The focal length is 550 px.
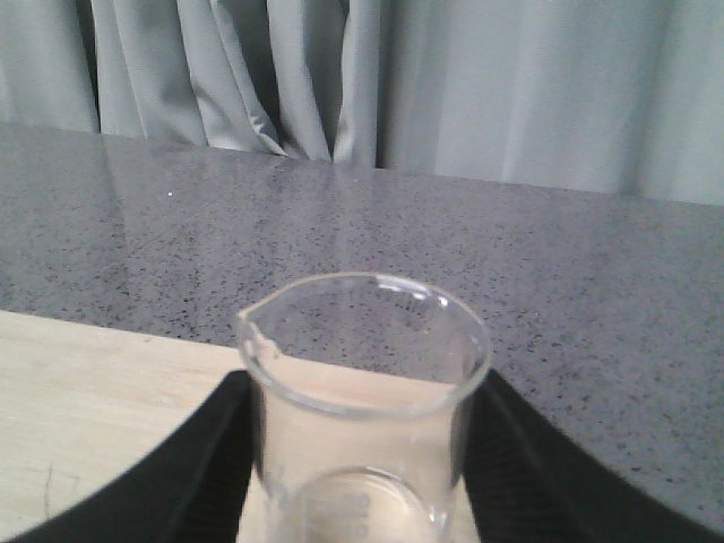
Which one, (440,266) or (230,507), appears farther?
(440,266)

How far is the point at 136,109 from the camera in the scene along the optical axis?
21.26 inches

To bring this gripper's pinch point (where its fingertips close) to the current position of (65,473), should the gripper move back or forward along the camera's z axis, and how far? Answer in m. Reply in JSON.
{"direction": "forward", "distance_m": 0.030}

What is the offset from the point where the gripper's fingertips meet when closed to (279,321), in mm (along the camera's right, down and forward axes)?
(-19, -18, 1)

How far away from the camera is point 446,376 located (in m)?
0.121

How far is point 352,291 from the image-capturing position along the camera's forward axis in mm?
123

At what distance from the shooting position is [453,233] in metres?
0.366

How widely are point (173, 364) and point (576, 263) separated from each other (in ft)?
0.787

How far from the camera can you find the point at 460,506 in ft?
0.467

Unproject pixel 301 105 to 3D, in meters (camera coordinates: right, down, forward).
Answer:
(-0.057, -0.135, 0.488)

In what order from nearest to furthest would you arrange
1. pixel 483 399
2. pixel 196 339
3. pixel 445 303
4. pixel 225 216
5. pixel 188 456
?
1. pixel 188 456
2. pixel 483 399
3. pixel 196 339
4. pixel 445 303
5. pixel 225 216

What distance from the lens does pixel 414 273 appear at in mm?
309

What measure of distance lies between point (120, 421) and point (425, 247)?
21.6cm

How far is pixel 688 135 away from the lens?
1.463 ft

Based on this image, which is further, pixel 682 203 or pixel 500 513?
pixel 682 203

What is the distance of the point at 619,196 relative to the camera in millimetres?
454

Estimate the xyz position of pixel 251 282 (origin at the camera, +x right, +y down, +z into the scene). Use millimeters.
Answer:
(-60, 12, 289)

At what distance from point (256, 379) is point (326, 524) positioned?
0.032 metres

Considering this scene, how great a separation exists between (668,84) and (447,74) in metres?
0.173

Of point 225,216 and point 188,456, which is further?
point 225,216

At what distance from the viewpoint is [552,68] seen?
0.433 m

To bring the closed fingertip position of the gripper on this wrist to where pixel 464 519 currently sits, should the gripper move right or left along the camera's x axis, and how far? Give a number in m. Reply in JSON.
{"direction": "right", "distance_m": 0.024}

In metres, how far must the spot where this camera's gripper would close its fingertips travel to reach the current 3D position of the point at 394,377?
0.016

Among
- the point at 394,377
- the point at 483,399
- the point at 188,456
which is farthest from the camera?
the point at 394,377

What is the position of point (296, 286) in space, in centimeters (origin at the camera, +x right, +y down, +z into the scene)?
(-1.5, 0.6, 11.9)

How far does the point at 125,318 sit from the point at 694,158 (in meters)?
0.436

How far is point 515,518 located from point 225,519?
4.7cm
